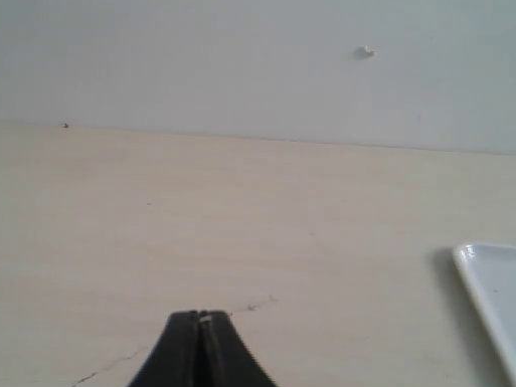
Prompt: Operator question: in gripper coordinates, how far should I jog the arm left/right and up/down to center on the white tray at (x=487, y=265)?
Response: You'd move 26.0 centimeters to the right and 12.7 centimeters down.

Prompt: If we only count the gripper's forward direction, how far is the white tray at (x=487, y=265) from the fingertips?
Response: 30.1 centimeters from the fingertips.

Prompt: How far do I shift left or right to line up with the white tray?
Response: 26.0 centimeters to the right, more or less.

